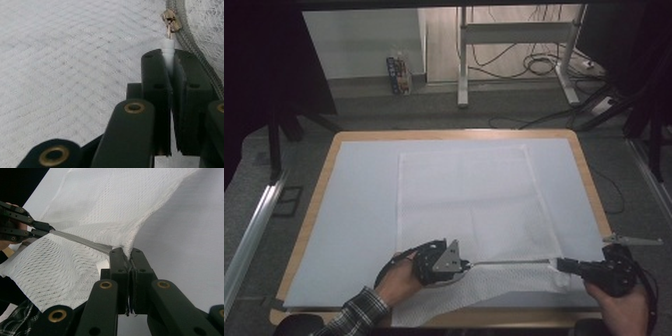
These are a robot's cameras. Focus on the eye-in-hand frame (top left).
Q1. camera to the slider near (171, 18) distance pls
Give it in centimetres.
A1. 13.7 centimetres

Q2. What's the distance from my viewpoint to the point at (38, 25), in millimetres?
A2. 192 millimetres

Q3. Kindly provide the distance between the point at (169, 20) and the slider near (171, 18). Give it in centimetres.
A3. 0.3 centimetres

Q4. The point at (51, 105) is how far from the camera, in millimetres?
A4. 159 millimetres

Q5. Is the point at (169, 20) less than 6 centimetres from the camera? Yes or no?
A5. No

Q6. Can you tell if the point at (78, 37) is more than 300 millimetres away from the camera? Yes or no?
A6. No

